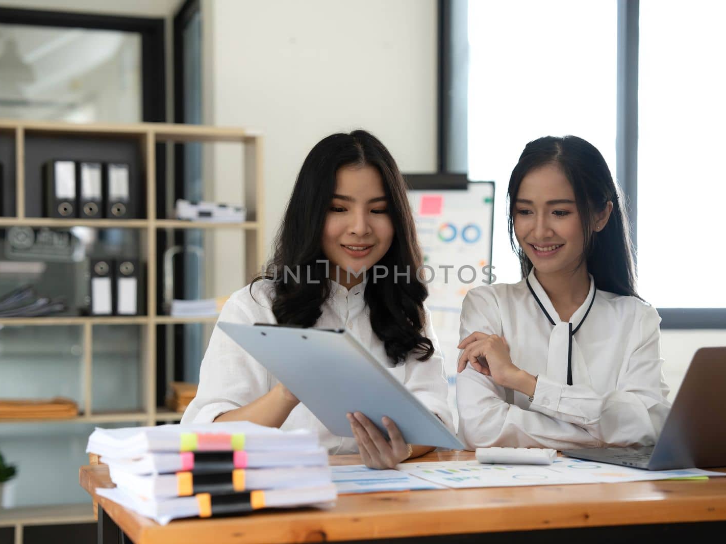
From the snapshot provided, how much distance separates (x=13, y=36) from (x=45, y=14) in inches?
8.0

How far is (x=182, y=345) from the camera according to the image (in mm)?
4708

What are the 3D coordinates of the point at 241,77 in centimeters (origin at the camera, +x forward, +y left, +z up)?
(422, 59, 94)

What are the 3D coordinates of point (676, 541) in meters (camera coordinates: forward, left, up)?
(1.17, -0.42, -0.36)

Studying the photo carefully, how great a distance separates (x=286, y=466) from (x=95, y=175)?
290cm

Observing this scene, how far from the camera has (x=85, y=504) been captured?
3.85m

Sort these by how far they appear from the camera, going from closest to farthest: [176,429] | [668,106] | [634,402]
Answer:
[176,429] < [634,402] < [668,106]

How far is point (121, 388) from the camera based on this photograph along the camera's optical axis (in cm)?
452

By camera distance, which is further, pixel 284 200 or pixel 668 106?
pixel 284 200

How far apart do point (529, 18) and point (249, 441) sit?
10.4 ft

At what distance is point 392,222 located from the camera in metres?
1.82

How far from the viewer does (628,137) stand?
3.31m

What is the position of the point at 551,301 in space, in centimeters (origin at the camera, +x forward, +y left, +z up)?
(201, -44, -7)

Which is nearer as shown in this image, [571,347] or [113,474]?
[113,474]

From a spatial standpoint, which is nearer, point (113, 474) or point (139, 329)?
point (113, 474)

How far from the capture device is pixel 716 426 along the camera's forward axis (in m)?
1.36

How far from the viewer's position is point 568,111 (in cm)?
362

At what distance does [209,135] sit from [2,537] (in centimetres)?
186

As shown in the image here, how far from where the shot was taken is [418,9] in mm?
4492

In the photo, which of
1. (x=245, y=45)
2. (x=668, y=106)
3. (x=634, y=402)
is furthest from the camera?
(x=245, y=45)

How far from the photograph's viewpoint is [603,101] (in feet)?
11.4

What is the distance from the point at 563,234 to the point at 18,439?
10.7 feet

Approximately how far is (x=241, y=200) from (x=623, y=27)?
1.92 metres
